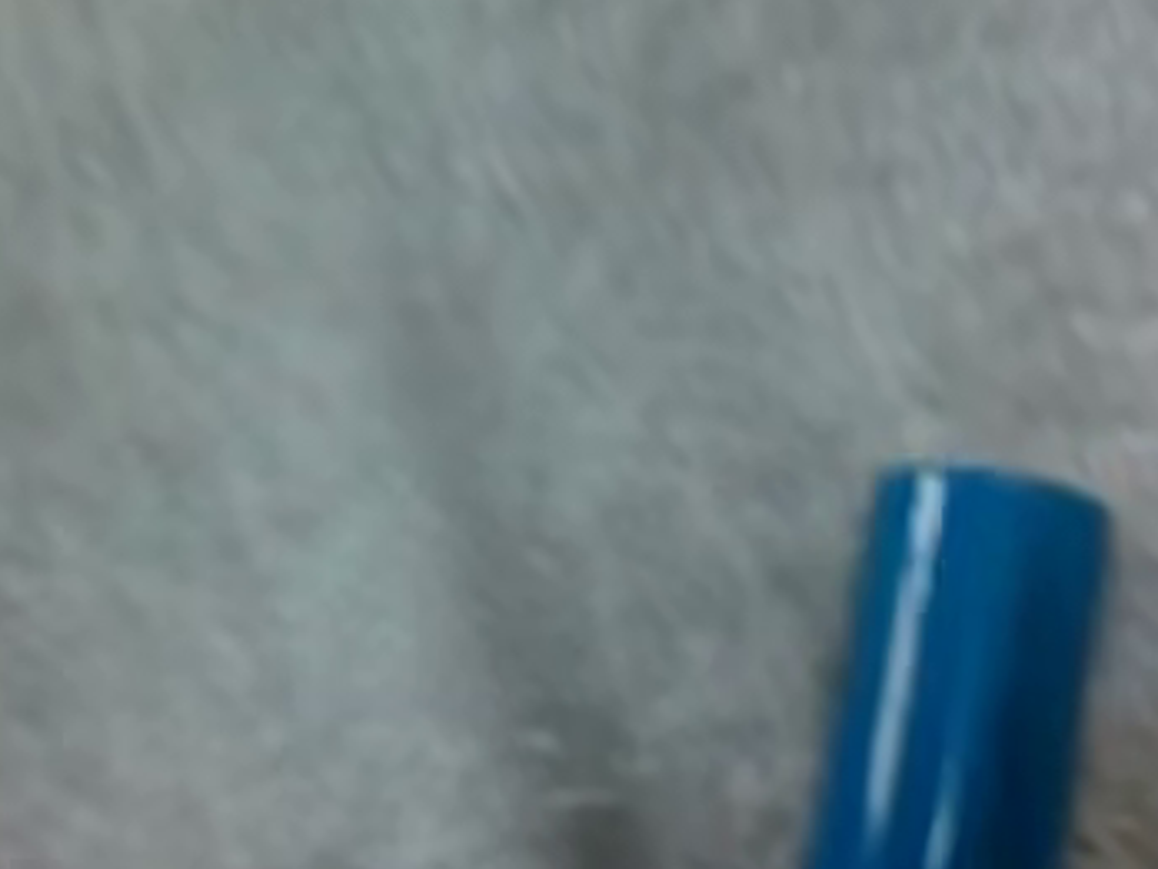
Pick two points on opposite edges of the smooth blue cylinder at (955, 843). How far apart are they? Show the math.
True size ≈ 1.7 cm
Edges: (814, 824), (1058, 858)
Size in the image = √((1058 - 814)² + (858 - 824)²) = 246 px
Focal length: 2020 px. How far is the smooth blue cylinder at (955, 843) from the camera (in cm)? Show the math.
Depth = focal length × true size / size in the image = 2020 × 1.7 / 246 = 14.0 cm
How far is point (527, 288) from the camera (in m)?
0.178
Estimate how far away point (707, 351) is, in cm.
17.1
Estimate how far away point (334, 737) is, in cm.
17.1
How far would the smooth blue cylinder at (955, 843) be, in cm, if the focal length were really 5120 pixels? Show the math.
Depth = focal length × true size / size in the image = 5120 × 1.7 / 246 = 35.4 cm
